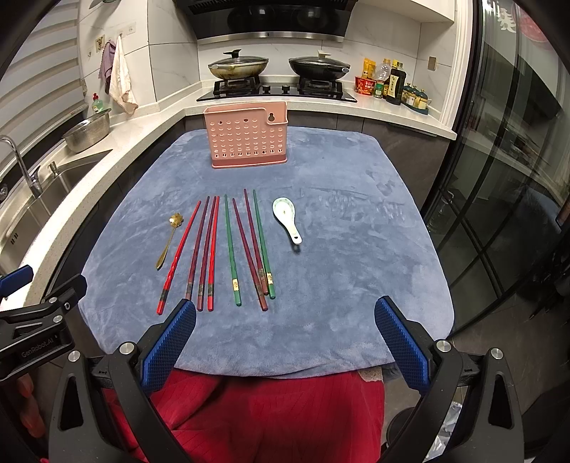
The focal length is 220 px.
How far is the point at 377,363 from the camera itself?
0.761 ft

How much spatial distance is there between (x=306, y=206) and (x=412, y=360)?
1.197ft

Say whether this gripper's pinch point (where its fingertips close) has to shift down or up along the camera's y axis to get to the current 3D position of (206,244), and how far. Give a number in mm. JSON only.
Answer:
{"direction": "up", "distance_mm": 29}

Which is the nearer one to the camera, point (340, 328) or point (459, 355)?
point (459, 355)

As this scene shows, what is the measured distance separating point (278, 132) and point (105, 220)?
506 mm

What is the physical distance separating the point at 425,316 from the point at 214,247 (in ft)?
1.14

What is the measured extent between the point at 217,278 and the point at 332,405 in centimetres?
23.6

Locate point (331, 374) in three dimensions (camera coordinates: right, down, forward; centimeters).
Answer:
(5.5, 16.7, 23.2)

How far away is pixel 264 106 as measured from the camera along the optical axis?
1.483 feet

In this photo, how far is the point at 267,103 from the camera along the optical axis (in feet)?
1.47

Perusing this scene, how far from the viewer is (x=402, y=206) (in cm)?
42.7

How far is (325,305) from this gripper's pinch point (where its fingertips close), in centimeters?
17.1

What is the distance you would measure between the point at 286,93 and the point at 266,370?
105.6 centimetres

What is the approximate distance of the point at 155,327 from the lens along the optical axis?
0.08 meters

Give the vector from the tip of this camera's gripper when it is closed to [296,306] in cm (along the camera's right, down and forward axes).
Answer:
(1.2, 5.3, 15.5)

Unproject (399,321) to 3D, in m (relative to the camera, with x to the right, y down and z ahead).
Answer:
(0.050, 0.037, 0.085)

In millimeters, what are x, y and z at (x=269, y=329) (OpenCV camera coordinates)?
(-22, 113, 260)

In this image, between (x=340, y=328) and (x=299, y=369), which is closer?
(x=299, y=369)

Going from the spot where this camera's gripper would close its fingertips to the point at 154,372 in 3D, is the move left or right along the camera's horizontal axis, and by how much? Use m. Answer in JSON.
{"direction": "left", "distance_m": 0.051}

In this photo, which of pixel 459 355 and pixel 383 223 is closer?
pixel 459 355

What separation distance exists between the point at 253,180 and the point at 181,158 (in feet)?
0.86

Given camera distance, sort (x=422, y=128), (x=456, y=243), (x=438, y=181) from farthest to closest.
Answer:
(x=438, y=181) > (x=456, y=243) > (x=422, y=128)

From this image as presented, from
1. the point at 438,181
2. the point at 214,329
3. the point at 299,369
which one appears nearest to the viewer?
the point at 299,369

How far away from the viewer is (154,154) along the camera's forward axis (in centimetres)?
63.7

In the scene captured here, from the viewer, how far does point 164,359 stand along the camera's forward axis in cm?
7.1

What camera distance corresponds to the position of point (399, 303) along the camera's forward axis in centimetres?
28.3

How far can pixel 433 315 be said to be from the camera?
10.57 inches
